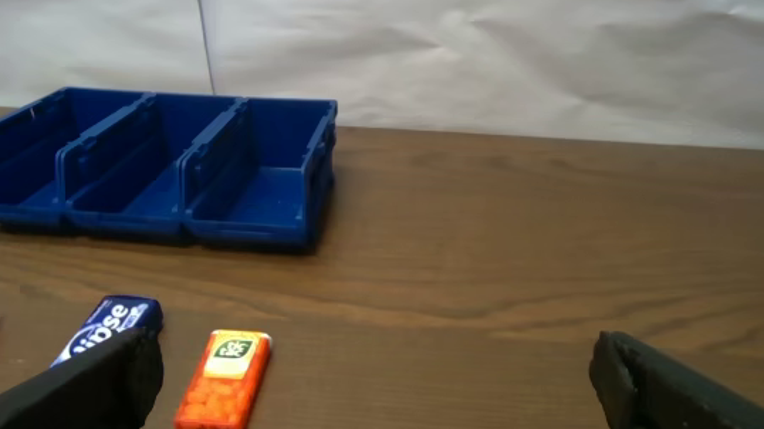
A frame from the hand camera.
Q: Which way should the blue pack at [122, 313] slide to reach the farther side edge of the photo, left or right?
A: right
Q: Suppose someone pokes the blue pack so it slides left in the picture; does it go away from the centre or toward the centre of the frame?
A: away from the centre
